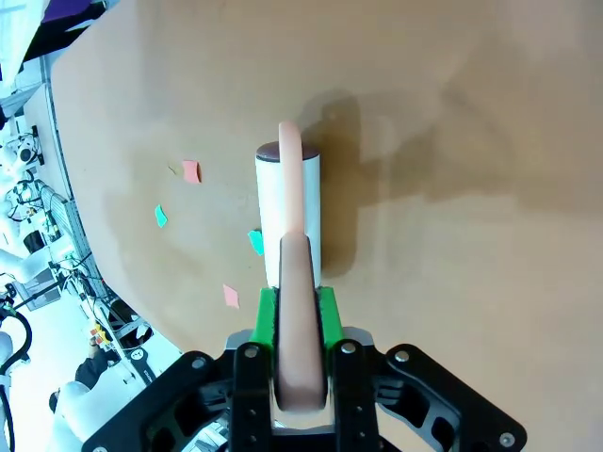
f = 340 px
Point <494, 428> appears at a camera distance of 0.076 m.
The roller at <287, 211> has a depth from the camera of 0.193 m.
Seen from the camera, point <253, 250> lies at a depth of 0.323 m.
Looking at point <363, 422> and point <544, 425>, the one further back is point <544, 425>.
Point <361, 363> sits 0.108 m from the camera.
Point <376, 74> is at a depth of 0.182 m.
